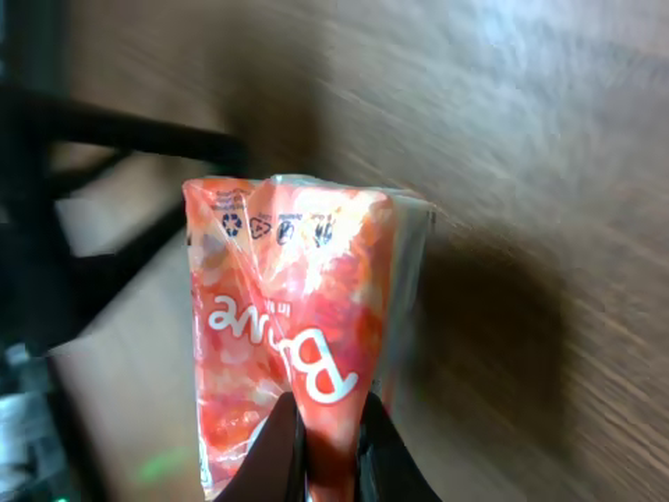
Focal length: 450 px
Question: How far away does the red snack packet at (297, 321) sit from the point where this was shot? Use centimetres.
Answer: About 8.3 centimetres.

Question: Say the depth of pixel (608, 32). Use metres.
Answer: About 0.085 metres.

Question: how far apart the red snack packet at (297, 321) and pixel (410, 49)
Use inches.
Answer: About 3.1 inches.

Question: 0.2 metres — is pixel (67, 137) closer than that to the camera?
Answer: Yep.

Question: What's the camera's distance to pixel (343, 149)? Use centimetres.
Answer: About 13.6 centimetres.

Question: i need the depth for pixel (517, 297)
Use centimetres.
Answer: About 10.1 centimetres.

